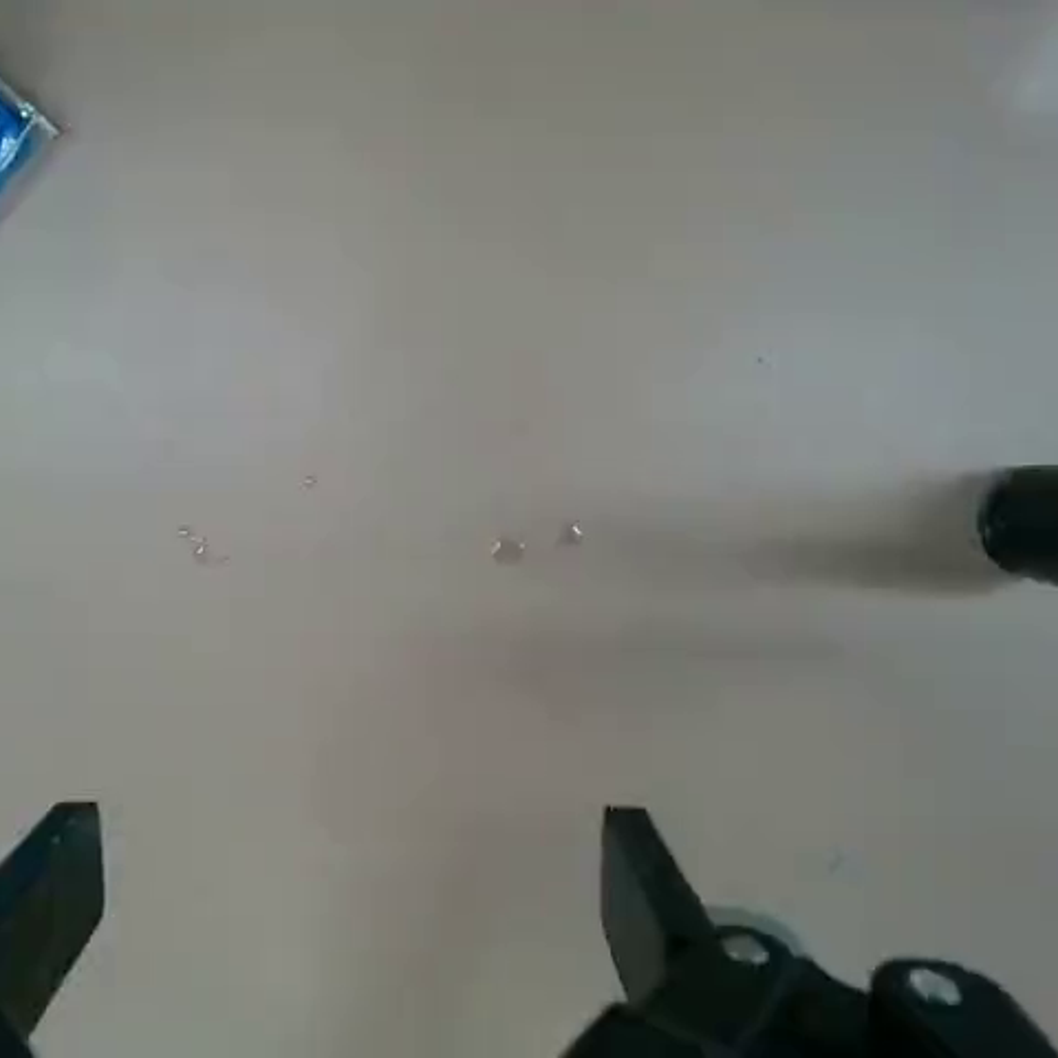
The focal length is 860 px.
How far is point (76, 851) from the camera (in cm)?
13.1
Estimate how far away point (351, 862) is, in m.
0.664
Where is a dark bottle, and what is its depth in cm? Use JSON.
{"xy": [1043, 512], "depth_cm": 58.2}
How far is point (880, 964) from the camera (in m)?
0.685
